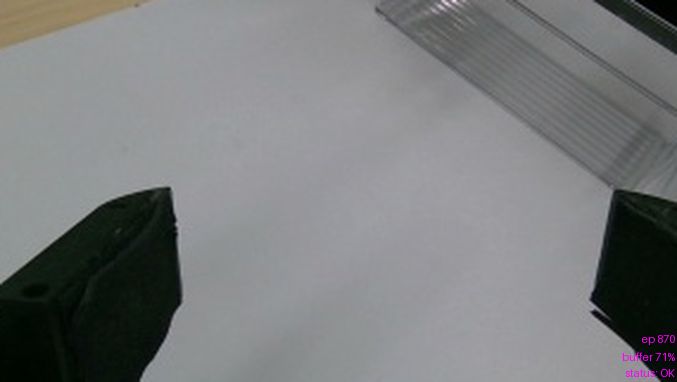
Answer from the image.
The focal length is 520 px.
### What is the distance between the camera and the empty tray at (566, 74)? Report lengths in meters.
0.439m

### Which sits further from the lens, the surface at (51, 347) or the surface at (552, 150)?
The surface at (552, 150)

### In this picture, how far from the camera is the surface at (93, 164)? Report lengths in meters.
0.290m

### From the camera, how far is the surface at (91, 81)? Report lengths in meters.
0.326m

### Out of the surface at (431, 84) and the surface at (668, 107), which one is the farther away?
The surface at (431, 84)

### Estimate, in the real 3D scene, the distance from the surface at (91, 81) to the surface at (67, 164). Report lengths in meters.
0.067m

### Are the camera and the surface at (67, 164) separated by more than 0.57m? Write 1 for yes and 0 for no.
0

